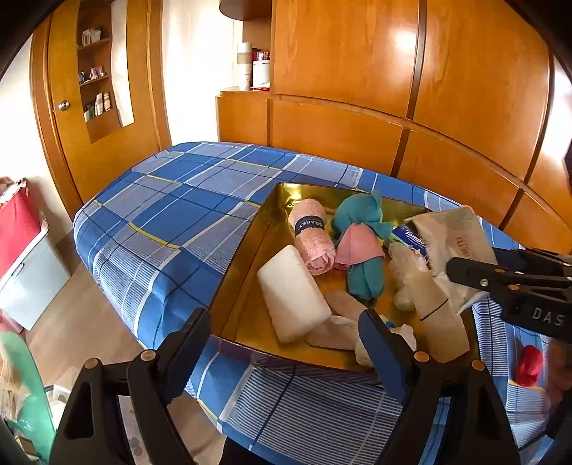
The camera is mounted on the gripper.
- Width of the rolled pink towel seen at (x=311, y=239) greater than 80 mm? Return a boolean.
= false
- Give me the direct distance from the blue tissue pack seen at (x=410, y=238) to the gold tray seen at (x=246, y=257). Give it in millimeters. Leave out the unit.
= 234
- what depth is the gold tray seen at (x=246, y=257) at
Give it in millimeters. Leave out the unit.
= 261
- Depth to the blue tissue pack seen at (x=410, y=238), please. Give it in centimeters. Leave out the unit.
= 28.5
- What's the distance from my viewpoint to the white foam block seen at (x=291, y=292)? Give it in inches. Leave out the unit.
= 8.5
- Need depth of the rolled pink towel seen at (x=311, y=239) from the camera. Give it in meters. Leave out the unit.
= 0.259
